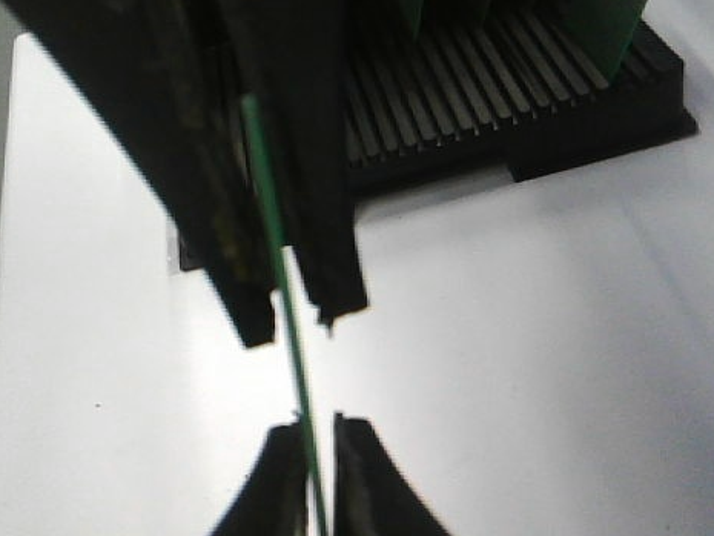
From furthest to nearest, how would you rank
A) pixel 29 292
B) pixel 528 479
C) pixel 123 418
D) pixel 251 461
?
pixel 29 292 > pixel 123 418 > pixel 251 461 > pixel 528 479

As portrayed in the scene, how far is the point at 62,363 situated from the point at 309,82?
0.311 meters

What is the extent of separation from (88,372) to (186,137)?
29.4cm

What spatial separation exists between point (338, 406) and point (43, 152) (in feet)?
0.856

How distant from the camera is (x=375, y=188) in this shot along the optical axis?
1.223 ft

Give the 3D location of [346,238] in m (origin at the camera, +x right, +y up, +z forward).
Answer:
(-0.001, 0.004, 0.101)

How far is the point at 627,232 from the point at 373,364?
13.2 cm

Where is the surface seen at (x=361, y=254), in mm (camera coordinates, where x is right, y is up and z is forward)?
(2, 7, 374)

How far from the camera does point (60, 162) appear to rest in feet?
1.469

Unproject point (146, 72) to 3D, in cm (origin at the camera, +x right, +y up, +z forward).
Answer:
(-2.4, 2.3, 8.6)

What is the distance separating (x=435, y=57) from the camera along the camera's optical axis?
405 mm

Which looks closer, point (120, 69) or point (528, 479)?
point (120, 69)

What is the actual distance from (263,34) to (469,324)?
268 mm

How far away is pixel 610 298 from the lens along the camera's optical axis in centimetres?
34.0

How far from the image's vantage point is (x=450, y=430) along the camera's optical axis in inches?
12.39

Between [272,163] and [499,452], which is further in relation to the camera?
[499,452]

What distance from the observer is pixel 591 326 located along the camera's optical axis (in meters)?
0.333

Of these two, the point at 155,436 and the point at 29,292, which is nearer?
the point at 155,436

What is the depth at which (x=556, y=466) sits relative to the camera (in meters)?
0.300

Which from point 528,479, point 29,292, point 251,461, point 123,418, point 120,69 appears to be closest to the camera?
point 120,69

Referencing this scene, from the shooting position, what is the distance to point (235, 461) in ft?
1.049

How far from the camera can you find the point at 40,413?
346 mm

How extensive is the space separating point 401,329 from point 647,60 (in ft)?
0.568
